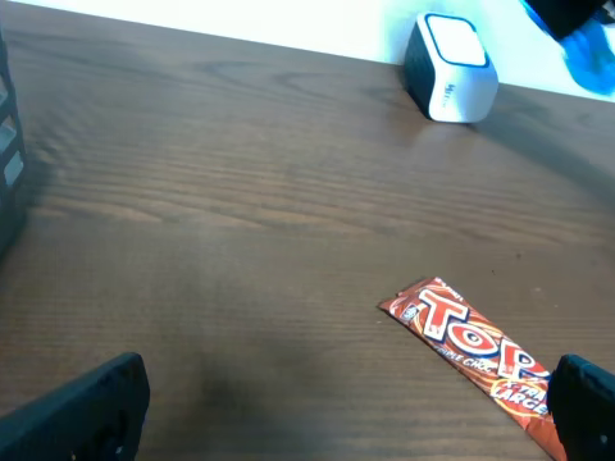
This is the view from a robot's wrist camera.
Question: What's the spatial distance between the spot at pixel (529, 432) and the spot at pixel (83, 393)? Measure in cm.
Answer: It comes to 24.8 cm.

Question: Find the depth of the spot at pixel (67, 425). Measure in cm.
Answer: Its depth is about 7.6 cm.

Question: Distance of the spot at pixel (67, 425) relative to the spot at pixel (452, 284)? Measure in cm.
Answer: My estimate is 28.0 cm.

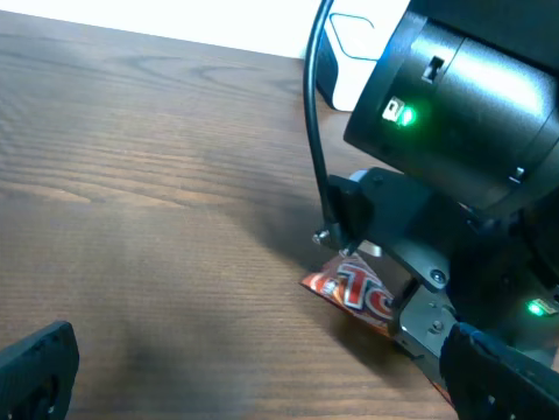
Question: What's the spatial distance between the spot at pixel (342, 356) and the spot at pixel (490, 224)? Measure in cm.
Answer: It comes to 13.9 cm.

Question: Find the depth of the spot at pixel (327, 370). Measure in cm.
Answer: Its depth is about 24.7 cm.

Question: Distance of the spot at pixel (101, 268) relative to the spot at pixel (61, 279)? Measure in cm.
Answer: My estimate is 2.6 cm.

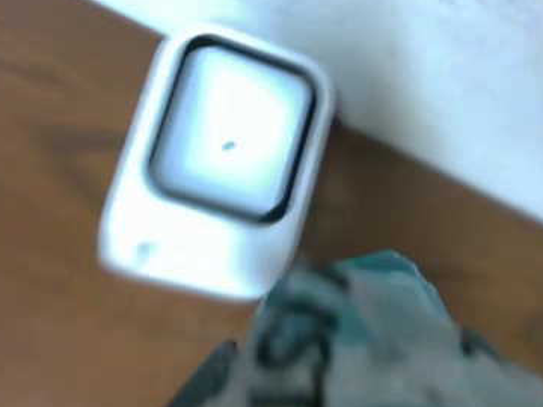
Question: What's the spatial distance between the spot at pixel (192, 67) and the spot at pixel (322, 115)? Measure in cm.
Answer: It comes to 6.7 cm.

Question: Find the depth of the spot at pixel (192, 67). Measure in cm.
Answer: Its depth is about 24.3 cm.

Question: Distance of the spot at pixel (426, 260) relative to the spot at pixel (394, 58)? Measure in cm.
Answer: My estimate is 13.8 cm.

